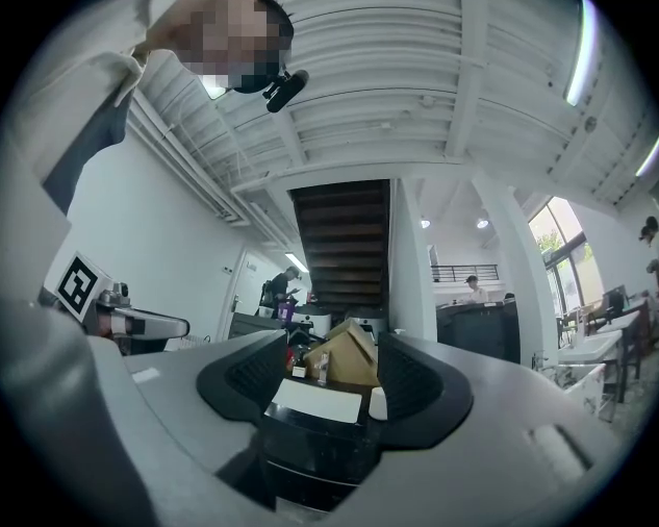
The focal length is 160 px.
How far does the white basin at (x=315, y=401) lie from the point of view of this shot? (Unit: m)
0.54 meters.
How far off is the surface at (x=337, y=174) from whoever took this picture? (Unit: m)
1.56 meters.
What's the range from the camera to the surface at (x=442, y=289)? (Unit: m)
5.37 meters.
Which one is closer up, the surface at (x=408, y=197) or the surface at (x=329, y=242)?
The surface at (x=408, y=197).
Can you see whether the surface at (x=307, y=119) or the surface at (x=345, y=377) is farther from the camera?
The surface at (x=307, y=119).
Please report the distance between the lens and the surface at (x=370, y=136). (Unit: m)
1.32 meters.
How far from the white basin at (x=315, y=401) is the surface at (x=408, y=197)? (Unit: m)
1.69 meters.
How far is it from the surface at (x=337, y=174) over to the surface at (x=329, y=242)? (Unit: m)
1.06 meters.
